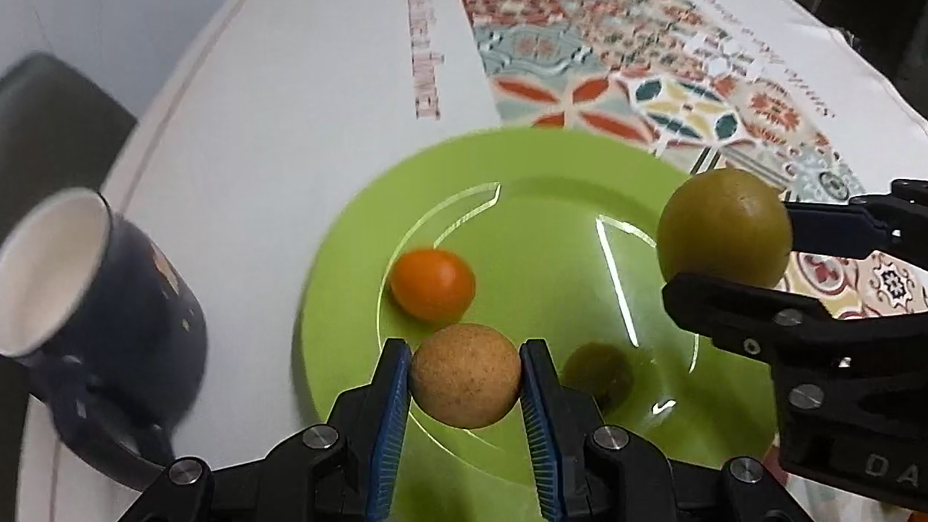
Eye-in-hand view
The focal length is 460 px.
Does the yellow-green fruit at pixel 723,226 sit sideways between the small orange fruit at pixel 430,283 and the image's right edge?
Yes
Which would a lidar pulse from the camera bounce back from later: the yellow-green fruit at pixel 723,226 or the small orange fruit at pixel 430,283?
The small orange fruit
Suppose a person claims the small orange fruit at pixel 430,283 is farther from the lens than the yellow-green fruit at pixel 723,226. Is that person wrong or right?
Right
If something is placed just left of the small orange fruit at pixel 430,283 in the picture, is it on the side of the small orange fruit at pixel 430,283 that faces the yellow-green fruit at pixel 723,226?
No
